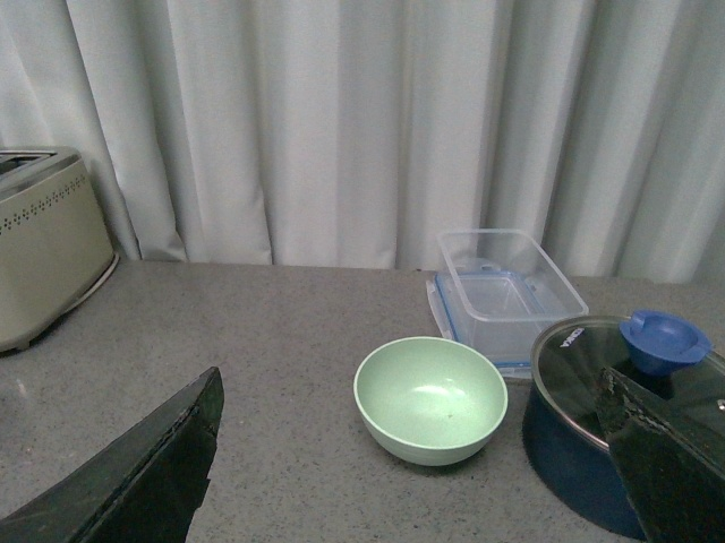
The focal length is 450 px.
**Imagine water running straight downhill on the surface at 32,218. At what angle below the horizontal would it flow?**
89°

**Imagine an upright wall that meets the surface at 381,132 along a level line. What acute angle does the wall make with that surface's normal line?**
90°

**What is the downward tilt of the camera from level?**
30°

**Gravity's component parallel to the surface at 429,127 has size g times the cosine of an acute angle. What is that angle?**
1°

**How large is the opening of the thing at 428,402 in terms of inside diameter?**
12.4 centimeters

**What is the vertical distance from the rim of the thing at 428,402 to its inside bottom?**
5.2 centimeters

